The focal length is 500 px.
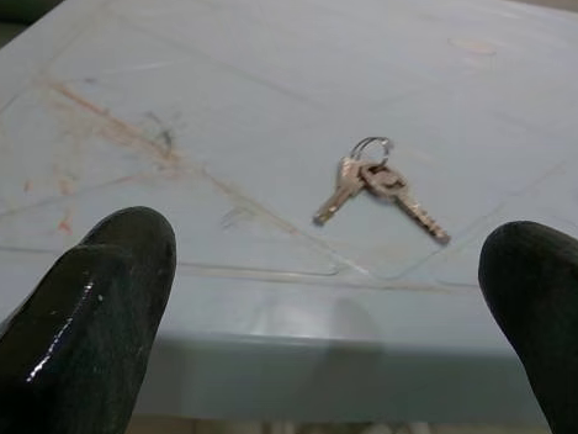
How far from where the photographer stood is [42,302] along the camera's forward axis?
0.215ft

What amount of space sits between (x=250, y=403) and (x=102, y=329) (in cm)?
11.3

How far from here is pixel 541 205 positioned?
0.26 meters

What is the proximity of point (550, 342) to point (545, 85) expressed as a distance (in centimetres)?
42.9

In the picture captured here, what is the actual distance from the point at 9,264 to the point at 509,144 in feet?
0.93

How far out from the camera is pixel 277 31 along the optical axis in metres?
0.44

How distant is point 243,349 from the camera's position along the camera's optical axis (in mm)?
159

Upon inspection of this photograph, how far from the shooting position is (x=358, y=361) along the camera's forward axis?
166mm

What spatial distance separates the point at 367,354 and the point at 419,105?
22.7 cm

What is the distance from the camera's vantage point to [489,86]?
1.340 ft

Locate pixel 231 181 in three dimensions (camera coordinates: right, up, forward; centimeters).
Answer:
(-2.6, 1.6, 22.6)

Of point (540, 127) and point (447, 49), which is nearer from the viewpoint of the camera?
point (540, 127)

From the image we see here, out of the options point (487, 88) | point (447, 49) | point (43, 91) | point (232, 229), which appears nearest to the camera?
point (232, 229)

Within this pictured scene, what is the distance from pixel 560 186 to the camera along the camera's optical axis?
277 millimetres

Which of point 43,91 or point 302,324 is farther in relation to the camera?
point 43,91

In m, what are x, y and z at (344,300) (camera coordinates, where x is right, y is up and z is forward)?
(0.020, -0.029, 0.178)

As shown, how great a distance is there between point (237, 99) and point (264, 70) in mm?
60

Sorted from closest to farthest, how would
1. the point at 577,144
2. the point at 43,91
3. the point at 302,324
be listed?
the point at 302,324 < the point at 43,91 < the point at 577,144

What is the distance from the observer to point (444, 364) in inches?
6.67

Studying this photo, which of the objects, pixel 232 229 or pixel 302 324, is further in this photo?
pixel 232 229

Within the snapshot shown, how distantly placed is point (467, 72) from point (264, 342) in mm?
364

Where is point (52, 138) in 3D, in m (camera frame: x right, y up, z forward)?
(-0.111, 0.037, 0.232)

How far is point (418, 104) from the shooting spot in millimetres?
347
